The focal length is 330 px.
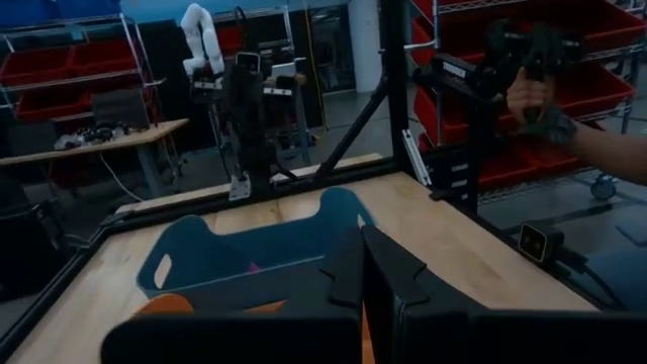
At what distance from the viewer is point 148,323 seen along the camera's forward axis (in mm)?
35

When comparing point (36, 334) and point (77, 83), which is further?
point (77, 83)

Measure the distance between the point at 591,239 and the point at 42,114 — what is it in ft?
14.077

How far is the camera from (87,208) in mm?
3132

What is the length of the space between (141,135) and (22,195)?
1.152 meters

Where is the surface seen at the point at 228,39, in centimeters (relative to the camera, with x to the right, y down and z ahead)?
(-103.4, -155.4, 348.6)

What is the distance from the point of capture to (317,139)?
13.536 feet

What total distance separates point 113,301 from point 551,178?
229.9 centimetres

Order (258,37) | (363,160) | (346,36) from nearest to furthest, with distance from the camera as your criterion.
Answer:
1. (363,160)
2. (258,37)
3. (346,36)

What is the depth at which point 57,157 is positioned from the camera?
231.6 centimetres

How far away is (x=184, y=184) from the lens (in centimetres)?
342.2

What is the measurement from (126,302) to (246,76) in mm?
406

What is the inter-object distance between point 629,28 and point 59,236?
3.576 metres

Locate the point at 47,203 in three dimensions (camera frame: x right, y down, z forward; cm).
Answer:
(-181.7, 12.3, 211.0)

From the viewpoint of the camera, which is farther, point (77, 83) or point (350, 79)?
point (350, 79)

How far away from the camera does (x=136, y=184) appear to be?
3.003 metres

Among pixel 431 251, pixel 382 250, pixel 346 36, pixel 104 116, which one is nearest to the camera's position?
pixel 382 250

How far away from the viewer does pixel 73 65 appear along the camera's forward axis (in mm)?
3037

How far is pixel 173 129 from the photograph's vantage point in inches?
103.95

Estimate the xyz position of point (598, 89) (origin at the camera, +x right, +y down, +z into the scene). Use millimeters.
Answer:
(1686, -588, 1993)

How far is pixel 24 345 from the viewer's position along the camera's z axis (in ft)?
1.485

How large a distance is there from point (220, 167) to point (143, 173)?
937mm

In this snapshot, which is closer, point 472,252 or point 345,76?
point 472,252
